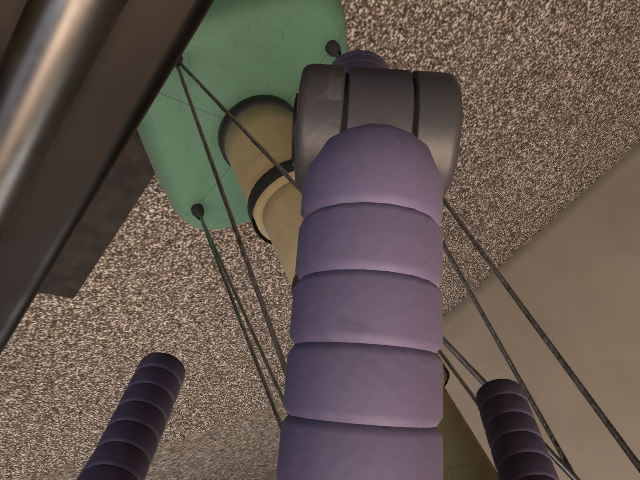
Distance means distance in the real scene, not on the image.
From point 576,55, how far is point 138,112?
5.130 ft

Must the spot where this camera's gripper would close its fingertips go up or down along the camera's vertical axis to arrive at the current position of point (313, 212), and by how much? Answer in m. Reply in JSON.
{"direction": "up", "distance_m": 0.019}

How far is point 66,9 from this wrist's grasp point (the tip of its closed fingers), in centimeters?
16.2

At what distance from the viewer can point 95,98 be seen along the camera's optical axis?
0.794 ft

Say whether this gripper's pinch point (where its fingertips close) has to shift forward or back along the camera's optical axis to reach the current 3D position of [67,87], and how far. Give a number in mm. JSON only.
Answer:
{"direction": "forward", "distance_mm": 81}

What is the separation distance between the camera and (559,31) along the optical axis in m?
1.37

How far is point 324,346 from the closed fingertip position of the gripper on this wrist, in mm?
91

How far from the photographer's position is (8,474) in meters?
1.84

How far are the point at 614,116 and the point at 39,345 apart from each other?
2.07m

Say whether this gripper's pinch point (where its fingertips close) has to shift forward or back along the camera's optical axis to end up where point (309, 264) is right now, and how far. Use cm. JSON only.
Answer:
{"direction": "back", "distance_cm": 8.7}

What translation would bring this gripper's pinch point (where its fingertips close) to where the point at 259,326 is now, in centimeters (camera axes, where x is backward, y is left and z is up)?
(-167.2, 23.1, -30.6)

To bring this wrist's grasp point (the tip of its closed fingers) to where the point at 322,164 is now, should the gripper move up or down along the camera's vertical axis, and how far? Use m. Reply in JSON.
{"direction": "up", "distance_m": 0.024}

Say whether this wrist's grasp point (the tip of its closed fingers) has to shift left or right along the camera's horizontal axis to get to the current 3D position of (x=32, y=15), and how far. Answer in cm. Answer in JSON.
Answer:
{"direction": "left", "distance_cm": 12.0}

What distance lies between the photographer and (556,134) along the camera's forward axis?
66.36 inches

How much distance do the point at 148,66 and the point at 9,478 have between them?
221.4 centimetres

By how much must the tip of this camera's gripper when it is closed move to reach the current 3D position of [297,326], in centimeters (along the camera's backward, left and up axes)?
(8.8, 0.7, 0.9)

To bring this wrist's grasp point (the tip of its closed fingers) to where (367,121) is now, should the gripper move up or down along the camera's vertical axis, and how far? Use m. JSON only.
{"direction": "up", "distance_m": 0.028}

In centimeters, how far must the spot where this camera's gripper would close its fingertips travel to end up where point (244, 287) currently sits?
151.4

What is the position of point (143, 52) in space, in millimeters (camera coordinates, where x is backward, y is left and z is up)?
(-236, 86, 92)

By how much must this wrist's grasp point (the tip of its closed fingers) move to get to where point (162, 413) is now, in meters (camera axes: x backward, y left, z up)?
(0.001, 0.047, -0.029)
